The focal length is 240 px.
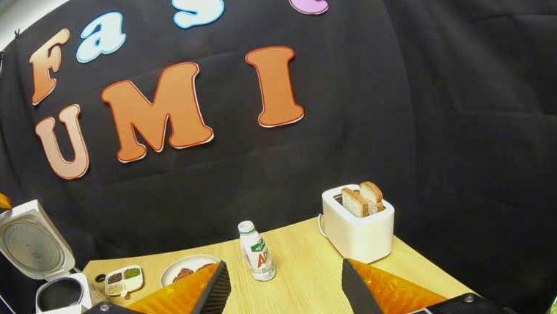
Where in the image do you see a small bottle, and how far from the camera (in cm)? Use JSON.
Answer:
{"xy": [256, 252], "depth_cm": 49.1}

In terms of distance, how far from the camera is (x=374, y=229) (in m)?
0.460

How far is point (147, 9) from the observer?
22.55 inches

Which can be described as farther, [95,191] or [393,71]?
[393,71]

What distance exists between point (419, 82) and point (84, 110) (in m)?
1.283

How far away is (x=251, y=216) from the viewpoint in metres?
0.838

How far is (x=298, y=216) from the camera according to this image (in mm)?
881

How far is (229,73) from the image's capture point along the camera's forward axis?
2.316ft

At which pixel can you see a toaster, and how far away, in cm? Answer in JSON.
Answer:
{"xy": [358, 222], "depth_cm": 46.1}

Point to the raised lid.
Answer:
[30, 248]

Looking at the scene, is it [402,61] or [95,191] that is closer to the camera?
[95,191]

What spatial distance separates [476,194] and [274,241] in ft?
2.452

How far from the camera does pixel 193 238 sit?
0.812 meters

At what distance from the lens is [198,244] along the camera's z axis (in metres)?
0.823

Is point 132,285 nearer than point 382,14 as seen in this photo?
Yes

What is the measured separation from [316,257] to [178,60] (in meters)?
0.802

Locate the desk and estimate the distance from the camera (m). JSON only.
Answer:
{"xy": [293, 303], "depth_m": 0.423}

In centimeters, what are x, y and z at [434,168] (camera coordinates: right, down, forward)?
(62.7, 4.9, 78.2)

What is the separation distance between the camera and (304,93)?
0.775m

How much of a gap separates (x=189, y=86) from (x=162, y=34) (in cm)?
25.2

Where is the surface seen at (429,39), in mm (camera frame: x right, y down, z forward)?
(561, -501, 624)
